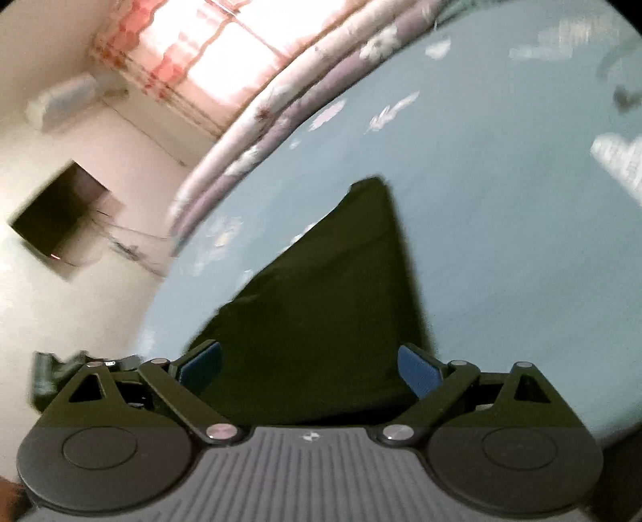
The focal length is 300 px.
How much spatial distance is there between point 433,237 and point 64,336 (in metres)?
1.873

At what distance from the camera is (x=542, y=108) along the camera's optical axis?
204 mm

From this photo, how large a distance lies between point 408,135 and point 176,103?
2.726 metres

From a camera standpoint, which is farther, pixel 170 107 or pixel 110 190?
pixel 170 107

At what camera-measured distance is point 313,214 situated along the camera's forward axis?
0.453 metres

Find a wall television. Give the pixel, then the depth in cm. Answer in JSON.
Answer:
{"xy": [60, 217], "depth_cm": 135.7}

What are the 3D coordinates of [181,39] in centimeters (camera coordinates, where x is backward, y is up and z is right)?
(-175.4, 203.2, -113.6)

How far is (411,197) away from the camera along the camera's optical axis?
11.78 inches

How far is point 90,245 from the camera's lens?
1576 mm

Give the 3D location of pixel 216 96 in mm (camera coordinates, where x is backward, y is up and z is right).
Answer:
(-2203, 1610, -870)

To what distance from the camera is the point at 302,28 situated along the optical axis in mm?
1733

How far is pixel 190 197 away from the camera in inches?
52.45

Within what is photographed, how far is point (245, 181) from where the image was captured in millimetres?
1102

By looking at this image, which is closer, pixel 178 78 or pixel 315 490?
pixel 315 490

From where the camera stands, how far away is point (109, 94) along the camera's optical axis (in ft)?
6.540

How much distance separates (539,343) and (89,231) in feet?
7.344

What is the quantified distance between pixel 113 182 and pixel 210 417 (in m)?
2.484

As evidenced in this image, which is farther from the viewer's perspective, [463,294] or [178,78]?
[178,78]
